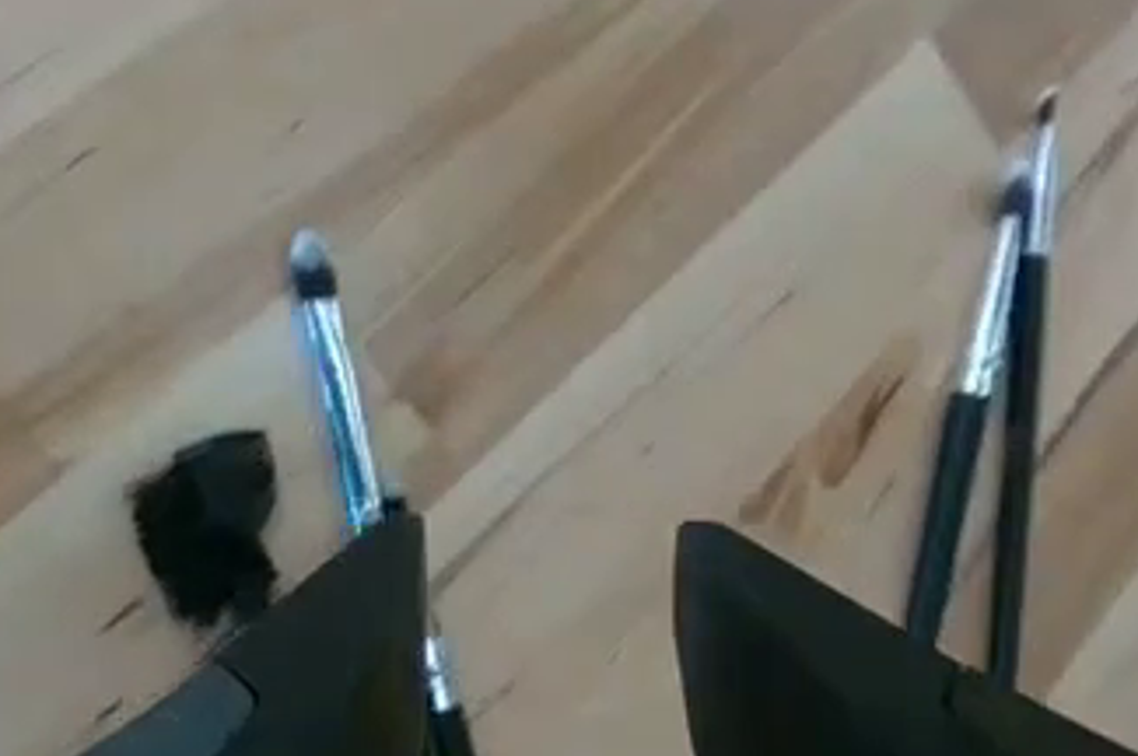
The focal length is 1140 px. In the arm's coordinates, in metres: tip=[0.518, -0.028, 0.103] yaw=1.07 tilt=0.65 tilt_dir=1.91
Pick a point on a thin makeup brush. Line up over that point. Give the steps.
Thin makeup brush: pixel (1031, 278)
Where the gripper would land: (290, 552)
Gap right in the image ≈ 0.165 m
Gap up in the image ≈ 0.058 m
Image right, in the arm's axes = (cos(yaw), sin(yaw)) = (cos(1.07), sin(1.07)) = (0.480, 0.877)
Image up, in the arm's axes = (-sin(yaw), cos(yaw)) = (-0.877, 0.480)
Move = gap right × image right + gap up × image up = 0.165 × (0.480, 0.877) + 0.058 × (-0.877, 0.480) = (0.028, 0.173) m
Target = tip + move = (0.518, -0.028) + (0.028, 0.173) = (0.546, 0.145) m
Distance to move = √(0.028² + 0.173²) = 0.175 m
Lined up to begin with (within 0.02 m)? 0.175 ≥ 0.02, so no
